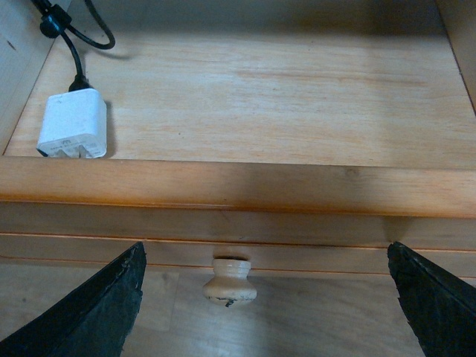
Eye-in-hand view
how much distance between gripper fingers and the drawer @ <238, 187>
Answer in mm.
30
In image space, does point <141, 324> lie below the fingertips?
yes
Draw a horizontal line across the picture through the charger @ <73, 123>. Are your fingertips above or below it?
below
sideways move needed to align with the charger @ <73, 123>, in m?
left by 0.111
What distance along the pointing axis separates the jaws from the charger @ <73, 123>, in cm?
9.9
